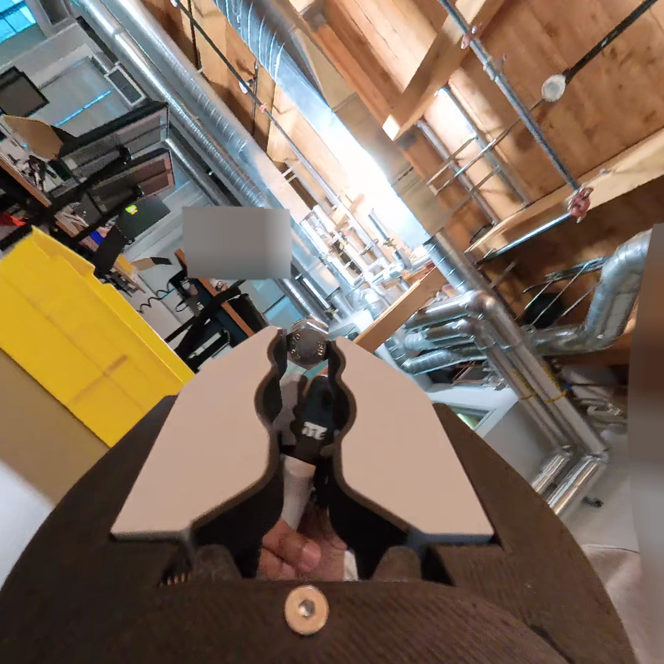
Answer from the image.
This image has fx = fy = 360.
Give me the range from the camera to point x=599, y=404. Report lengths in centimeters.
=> 305
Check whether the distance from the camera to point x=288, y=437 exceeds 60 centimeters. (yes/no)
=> no
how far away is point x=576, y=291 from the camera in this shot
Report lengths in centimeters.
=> 311
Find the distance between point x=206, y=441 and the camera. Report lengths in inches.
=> 3
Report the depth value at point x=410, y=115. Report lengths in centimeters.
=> 288
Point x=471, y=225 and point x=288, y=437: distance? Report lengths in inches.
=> 145
